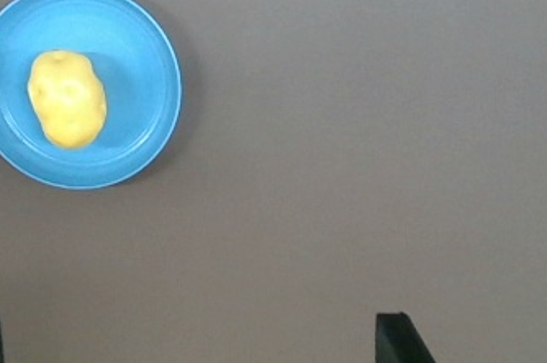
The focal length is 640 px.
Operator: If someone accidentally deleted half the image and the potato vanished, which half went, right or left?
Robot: Left.
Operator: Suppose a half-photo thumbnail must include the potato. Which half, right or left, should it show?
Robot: Left.
